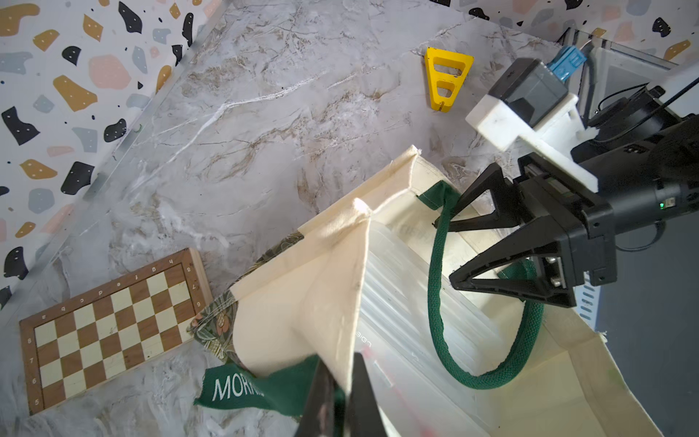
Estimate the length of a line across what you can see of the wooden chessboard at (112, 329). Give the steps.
Real span ≈ 12.0 cm
Edge pixels: (94, 288), (130, 369)
Span in the image = √((130 − 94)² + (369 − 288)²) = 89 px
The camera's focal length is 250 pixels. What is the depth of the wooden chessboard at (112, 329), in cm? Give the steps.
Distance = focal length × real span ÷ span in the image = 250 × 12.0 ÷ 89 = 33.7 cm
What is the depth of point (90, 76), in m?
0.389
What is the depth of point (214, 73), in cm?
48.7
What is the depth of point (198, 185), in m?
0.426
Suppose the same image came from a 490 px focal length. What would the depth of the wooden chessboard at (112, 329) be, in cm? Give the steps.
Distance = focal length × real span ÷ span in the image = 490 × 12.0 ÷ 89 = 66.1 cm
